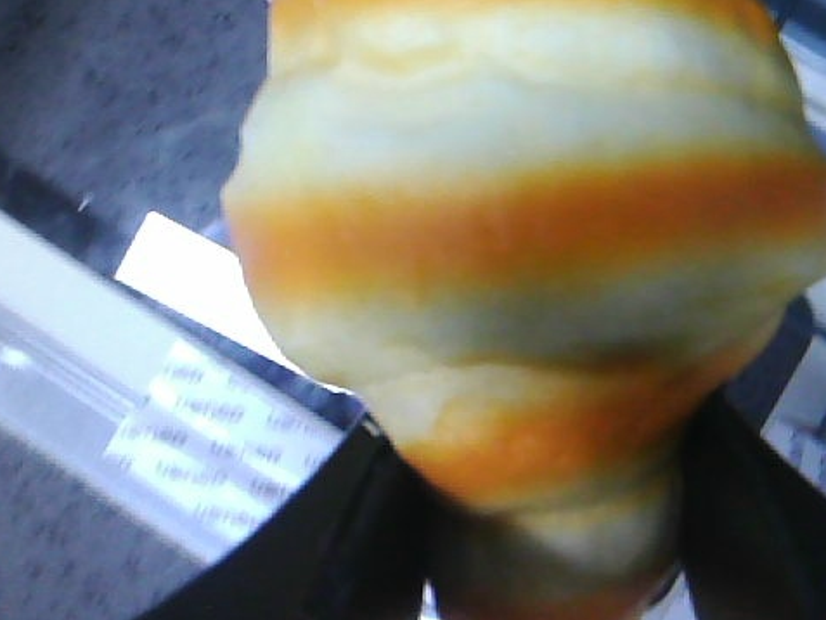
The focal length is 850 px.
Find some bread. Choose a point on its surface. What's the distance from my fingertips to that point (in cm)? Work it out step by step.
Where the fingertips would meet: pixel (551, 459), depth ≈ 11.7 cm
Bread: pixel (532, 198), depth ≈ 8.2 cm
Ahead = object depth - fingertip depth = 8.2 - 11.7 = -3.5 cm
Right of the fingertips ≈ -0.3 cm
Down from the fingertips ≈ -3.5 cm
Total distance = sqrt(ahead^2 + right^2 + down^2) = sqrt((-3.5)^2 + (-0.3)^2 + (-3.5)^2) = 5.0 cm
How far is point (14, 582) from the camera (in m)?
0.230
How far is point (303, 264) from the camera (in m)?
0.086
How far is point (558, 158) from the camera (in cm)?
8.3
